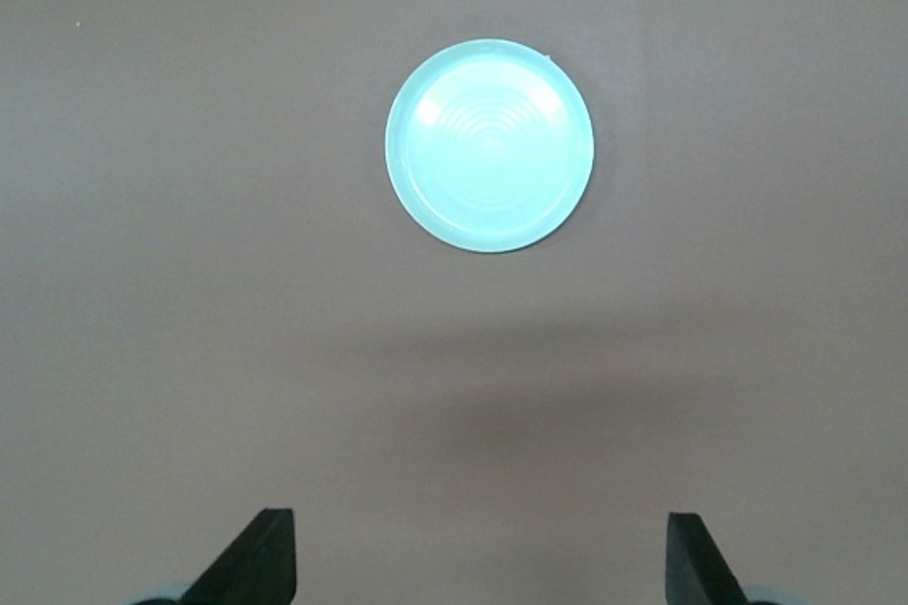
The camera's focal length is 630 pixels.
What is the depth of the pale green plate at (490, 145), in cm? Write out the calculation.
Real size ≈ 18.7 cm
Opposite edges: (414, 71), (564, 221)
Size in pixels = √((564 − 414)² + (221 − 71)²) = 212 px
Depth = focal length × real size / size in pixels = 630 × 18.7 / 212 = 55.6 cm
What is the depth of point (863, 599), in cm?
63.4
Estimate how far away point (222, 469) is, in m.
0.635
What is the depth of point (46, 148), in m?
0.583
